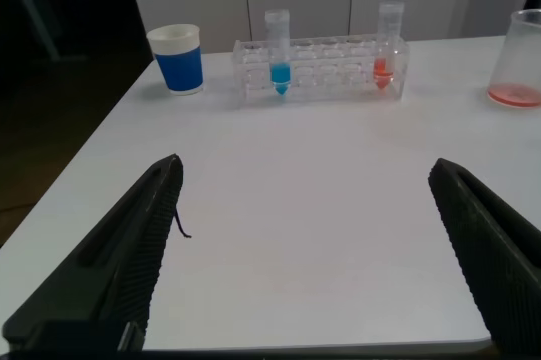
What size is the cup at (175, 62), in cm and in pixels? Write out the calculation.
Physical size ≈ 10.5 cm
Endpoints: (172, 25), (178, 94)
Size in the image = sqrt((178 - 172)^2 + (94 - 25)^2) = 69 px
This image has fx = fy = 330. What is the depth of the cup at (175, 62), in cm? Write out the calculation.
Depth = focal length * physical size / size in the image = 330 * 10.5 / 69 = 50.2 cm
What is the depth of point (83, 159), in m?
0.40
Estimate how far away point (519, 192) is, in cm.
31.1
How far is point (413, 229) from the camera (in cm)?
28.3
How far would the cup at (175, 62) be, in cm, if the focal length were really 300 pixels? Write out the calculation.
Depth = focal length * physical size / size in the image = 300 * 10.5 / 69 = 45.7 cm
